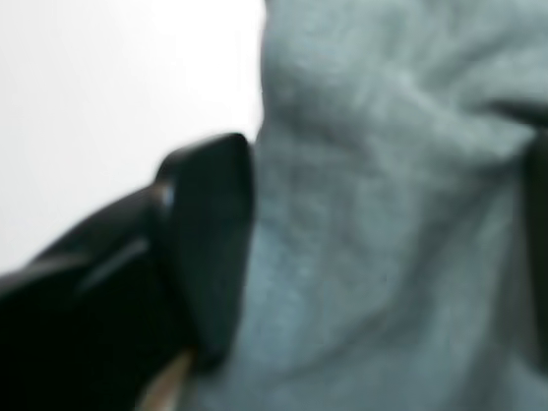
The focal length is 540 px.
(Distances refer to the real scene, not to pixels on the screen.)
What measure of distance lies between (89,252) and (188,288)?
17 mm

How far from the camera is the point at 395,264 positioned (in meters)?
0.10

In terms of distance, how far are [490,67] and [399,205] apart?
0.113 ft

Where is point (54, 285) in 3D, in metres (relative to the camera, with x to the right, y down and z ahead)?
(-0.025, 0.010, 0.072)

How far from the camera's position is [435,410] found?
0.10 metres

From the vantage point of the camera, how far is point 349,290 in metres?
0.10

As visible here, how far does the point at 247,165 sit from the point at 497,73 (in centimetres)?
5.3

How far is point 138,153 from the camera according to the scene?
13.0 centimetres

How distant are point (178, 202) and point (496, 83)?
6.4cm

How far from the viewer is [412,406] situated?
98 millimetres

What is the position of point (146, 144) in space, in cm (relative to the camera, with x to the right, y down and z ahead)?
(-2.7, -1.4, 13.0)

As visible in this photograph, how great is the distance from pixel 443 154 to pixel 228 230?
42 millimetres

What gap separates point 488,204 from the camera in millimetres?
100

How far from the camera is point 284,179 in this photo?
110 millimetres

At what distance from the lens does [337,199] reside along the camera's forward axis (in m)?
0.10

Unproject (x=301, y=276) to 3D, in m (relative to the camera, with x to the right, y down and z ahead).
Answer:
(0.006, 0.014, 0.107)

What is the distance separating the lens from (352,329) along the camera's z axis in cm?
10.2
